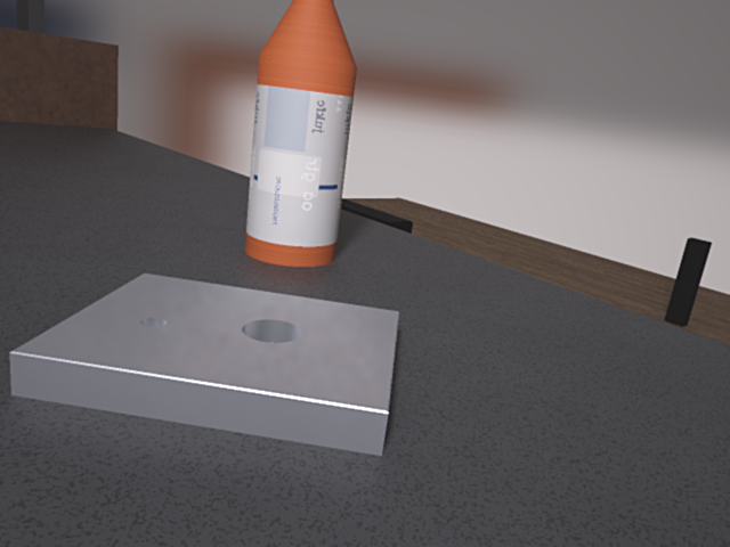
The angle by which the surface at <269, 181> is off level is 90°.
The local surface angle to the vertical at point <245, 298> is 90°.
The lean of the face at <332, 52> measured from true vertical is 28°.
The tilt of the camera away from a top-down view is 74°.
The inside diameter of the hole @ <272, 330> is 26 mm.
